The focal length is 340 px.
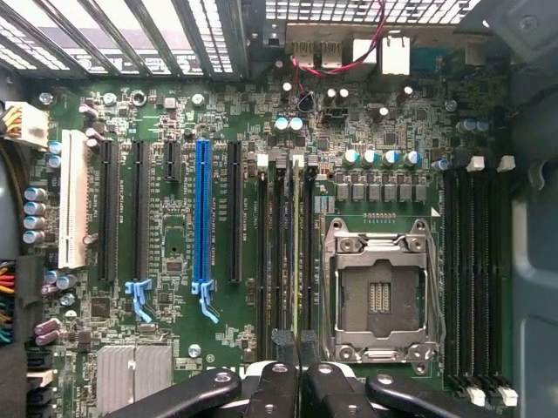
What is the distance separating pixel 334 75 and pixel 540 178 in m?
0.145

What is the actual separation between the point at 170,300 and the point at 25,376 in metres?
0.089

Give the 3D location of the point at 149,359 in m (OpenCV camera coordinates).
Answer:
(-0.082, 0.093, 0.216)

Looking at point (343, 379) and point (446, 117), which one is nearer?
point (343, 379)

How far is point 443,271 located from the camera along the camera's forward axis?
230 mm

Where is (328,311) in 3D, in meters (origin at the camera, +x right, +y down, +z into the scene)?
(0.032, 0.064, 0.221)

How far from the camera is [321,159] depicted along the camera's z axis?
23.0 centimetres

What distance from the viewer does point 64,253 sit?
21.0cm

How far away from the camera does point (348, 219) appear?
0.229 m

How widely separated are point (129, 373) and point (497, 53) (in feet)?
1.039

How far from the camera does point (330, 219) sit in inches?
9.02

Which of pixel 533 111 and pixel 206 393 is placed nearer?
pixel 206 393

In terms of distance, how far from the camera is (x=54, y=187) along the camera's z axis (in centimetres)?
22.2

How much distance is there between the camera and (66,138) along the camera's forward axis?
212mm

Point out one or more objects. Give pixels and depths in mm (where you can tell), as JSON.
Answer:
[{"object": "CPU socket", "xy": [377, 287], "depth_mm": 228}, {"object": "ram", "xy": [296, 245]}]

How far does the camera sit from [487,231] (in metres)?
0.231

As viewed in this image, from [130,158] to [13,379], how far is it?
0.143 meters

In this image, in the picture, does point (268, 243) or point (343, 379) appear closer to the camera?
point (343, 379)
